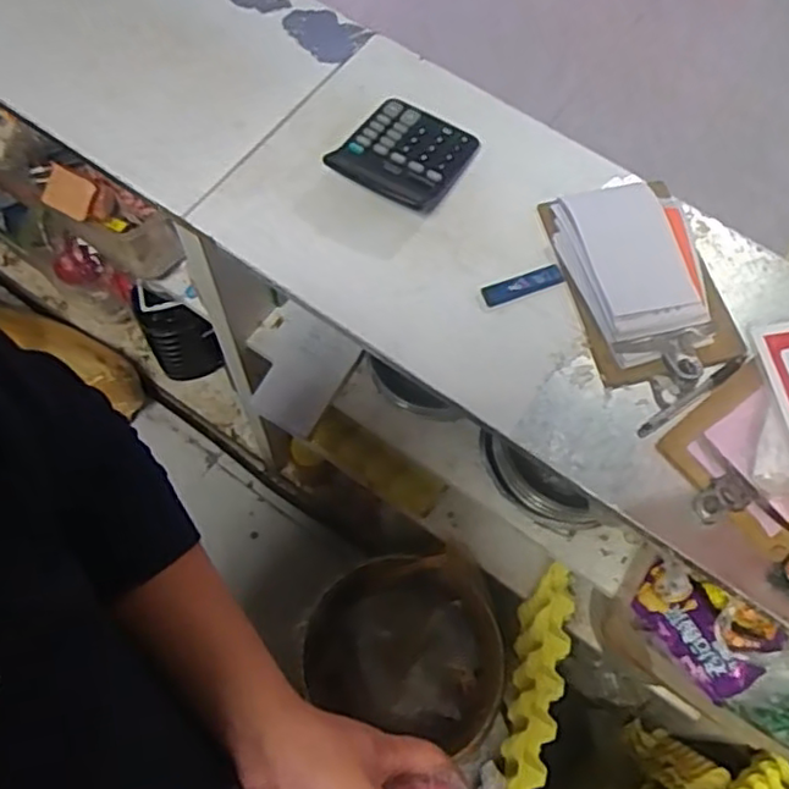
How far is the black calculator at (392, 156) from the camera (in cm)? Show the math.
Opposite edges: (323, 162), (479, 142)
Physical size ≈ 16.5 cm
Size in the image = √((479 - 323)² + (162 - 142)²) = 157 px
Focal length ≈ 750 px
Distance = focal length · physical size / size in the image = 750 · 16.5 / 157 = 78.8 cm
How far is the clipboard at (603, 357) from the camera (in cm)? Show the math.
Opposite edges: (553, 202), (624, 387)
Physical size ≈ 19.6 cm
Size in the image = √((624 - 553)² + (387 - 202)²) = 198 px
Distance = focal length · physical size / size in the image = 750 · 19.6 / 198 = 74.2 cm
